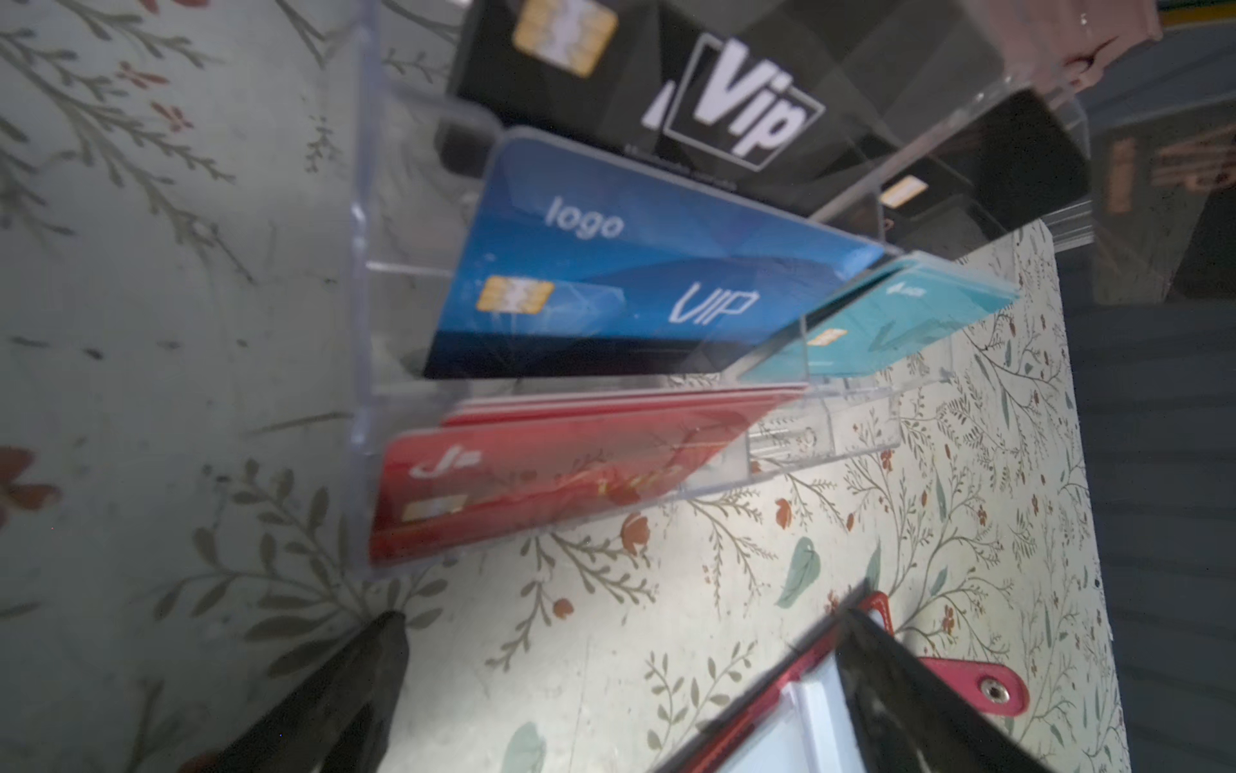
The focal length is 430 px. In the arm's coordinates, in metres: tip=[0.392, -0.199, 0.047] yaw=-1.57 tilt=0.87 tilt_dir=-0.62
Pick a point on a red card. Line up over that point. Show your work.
Red card: at (474, 481)
Where the gripper would land: (548, 606)
Offset right in the picture: about -0.034 m
Offset up in the picture: about 0.031 m
Picture right, in the arm's axes = (cos(yaw), sin(yaw)) = (cos(-1.57), sin(-1.57)) = (0.001, -1.000)
Picture up, in the arm's axes = (-sin(yaw), cos(yaw)) = (1.000, 0.001)
Move = offset right * picture right + offset up * picture up = -0.034 * (0.001, -1.000) + 0.031 * (1.000, 0.001) = (0.031, 0.034) m
Goal = tip + move = (0.392, -0.199) + (0.031, 0.034) = (0.423, -0.165) m
Length of the move = sqrt(0.031^2 + 0.034^2) = 0.046 m
Already lined up (within 0.02 m)? 0.046 >= 0.02, so no
